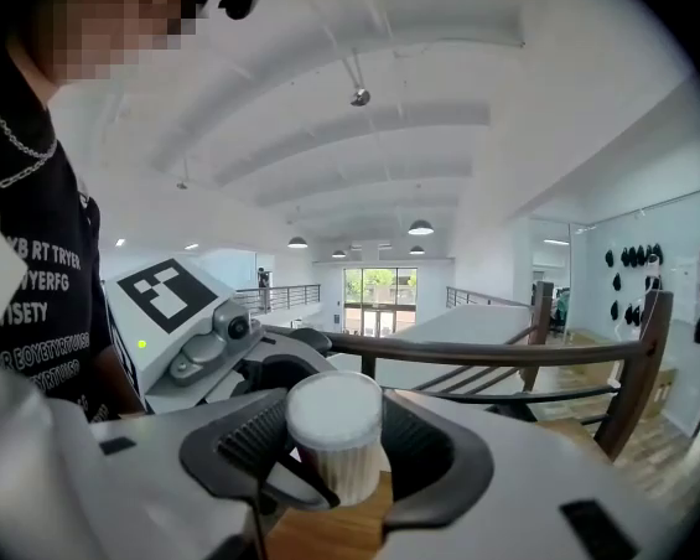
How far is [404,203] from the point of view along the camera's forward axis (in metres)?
4.771

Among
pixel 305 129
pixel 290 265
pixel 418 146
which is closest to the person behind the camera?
pixel 305 129

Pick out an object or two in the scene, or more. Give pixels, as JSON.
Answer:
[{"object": "round white lid", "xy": [335, 406]}]

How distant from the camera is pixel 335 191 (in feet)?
13.967

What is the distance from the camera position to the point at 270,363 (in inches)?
4.97

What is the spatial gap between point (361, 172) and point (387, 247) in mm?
2888

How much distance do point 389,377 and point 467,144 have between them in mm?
3920

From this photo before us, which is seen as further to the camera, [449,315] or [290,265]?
[290,265]

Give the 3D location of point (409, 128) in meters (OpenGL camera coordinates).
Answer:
(0.941, 2.364, -2.461)

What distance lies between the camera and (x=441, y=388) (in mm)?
1864

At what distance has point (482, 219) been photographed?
3.255 meters

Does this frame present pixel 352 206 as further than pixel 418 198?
Yes

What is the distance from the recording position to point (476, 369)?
176.6 cm

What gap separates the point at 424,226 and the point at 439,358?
3.381 m

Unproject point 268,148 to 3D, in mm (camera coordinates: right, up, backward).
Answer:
(-1434, 2430, -2871)

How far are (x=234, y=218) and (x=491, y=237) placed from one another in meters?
6.056

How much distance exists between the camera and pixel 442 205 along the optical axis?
465.8 cm

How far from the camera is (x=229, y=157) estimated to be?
2.897 m
